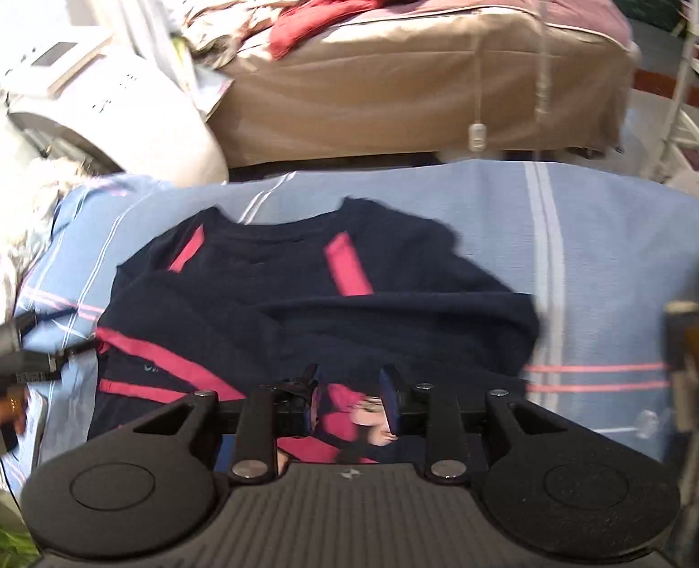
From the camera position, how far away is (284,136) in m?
1.09

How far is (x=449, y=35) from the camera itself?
0.64 metres

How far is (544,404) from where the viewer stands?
0.18m

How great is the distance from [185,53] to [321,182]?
2.870ft

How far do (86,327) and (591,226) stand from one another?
1.963 feet

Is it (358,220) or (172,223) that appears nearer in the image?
(358,220)

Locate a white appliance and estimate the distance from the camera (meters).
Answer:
(124,105), 0.678 meters

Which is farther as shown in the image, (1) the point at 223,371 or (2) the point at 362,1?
(2) the point at 362,1

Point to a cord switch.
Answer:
[476, 132]

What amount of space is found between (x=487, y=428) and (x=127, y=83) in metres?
1.10

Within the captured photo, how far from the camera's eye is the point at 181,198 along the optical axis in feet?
1.41

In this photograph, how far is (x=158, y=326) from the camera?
29.9cm

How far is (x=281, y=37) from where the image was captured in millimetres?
759

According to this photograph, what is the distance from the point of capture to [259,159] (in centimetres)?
121.3

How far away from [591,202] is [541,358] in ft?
0.50

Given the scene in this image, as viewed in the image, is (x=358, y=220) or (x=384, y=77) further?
(x=384, y=77)

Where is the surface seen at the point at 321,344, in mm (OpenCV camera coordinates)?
(-20, 43, 234)

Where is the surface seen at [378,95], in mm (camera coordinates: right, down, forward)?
(81, -544, 864)

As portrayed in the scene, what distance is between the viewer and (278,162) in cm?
130.2
